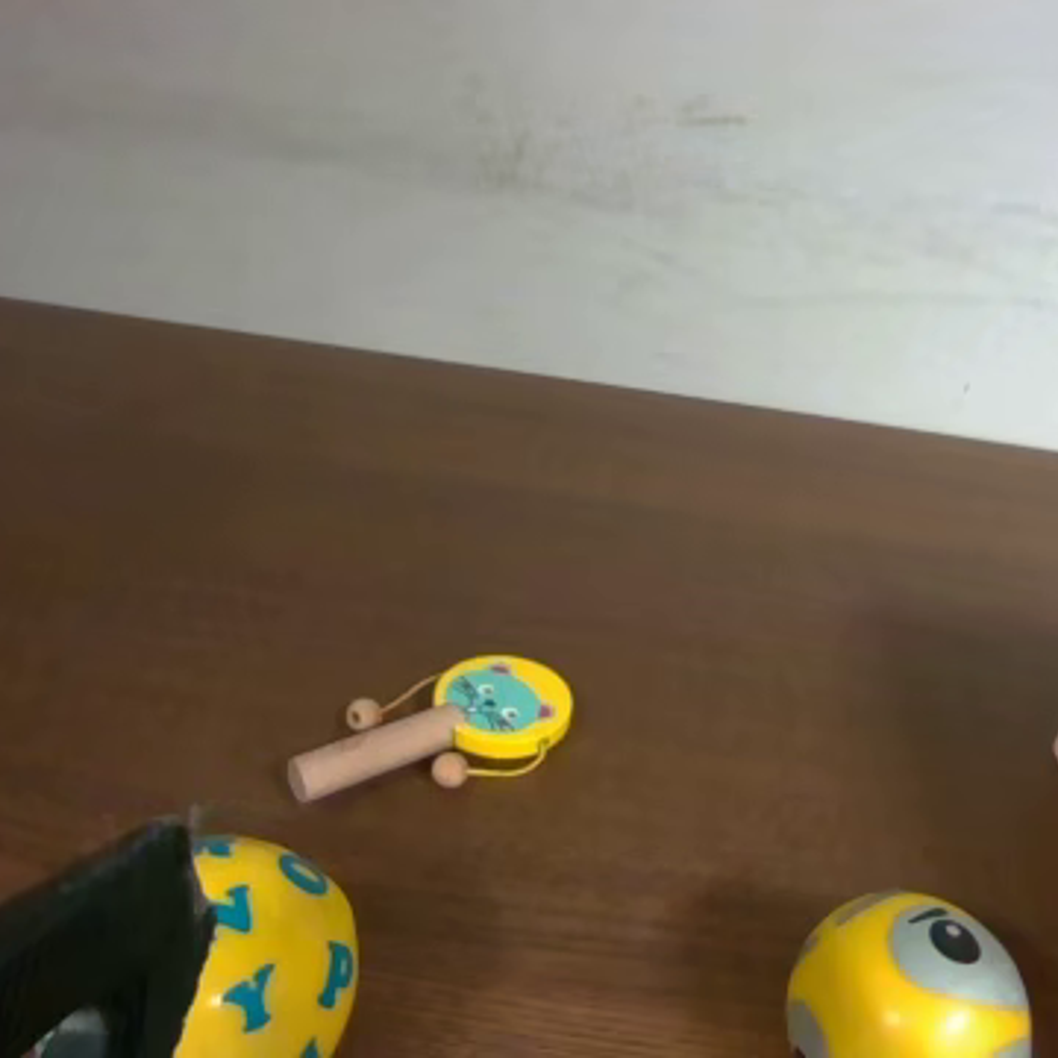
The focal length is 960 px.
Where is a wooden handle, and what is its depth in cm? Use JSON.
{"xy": [401, 745], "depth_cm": 31.5}
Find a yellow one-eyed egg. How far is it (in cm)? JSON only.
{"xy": [903, 983], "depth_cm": 21.6}
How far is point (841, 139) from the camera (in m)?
0.538
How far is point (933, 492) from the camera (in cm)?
55.1
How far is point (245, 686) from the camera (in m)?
0.349
